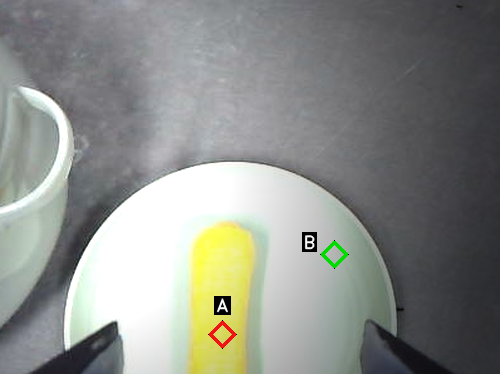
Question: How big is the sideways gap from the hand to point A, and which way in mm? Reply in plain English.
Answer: I'd say 11 mm to the left.

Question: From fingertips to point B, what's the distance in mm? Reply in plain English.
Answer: It's 243 mm.

